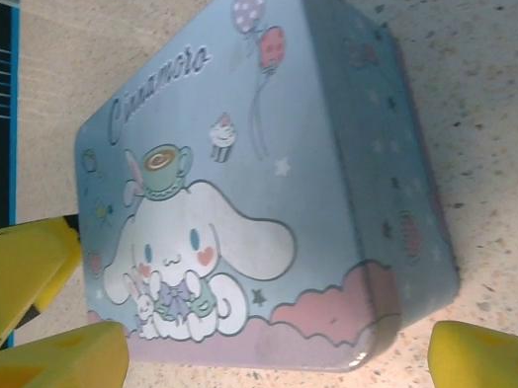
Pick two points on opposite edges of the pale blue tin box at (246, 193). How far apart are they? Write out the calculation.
Real size ≈ 12.6 cm
Edge pixels: (198, 16), (294, 367)
Apparent size = sqrt((294 - 198)^2 + (367 - 16)^2) = 364 px
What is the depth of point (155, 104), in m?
0.16
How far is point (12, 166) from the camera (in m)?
0.64
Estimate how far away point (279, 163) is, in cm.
11.5
